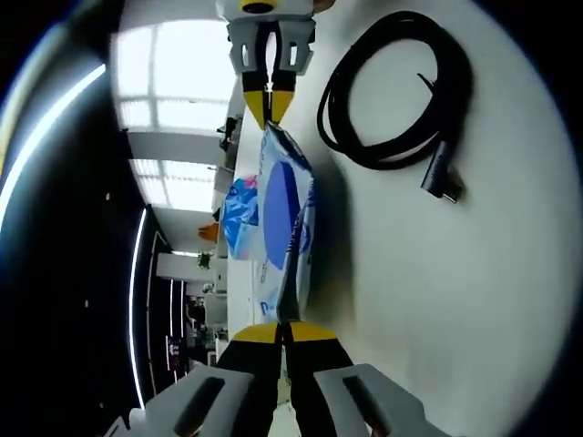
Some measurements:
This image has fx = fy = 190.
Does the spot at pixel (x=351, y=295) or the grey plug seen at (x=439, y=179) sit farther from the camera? spot at pixel (x=351, y=295)
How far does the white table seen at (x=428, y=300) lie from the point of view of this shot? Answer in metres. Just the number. 0.07
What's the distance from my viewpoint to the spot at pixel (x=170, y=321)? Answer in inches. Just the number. 149
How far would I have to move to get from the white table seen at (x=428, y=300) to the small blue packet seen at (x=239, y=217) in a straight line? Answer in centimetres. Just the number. 27
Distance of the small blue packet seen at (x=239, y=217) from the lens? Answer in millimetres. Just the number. 297
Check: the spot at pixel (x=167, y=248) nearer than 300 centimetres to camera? no
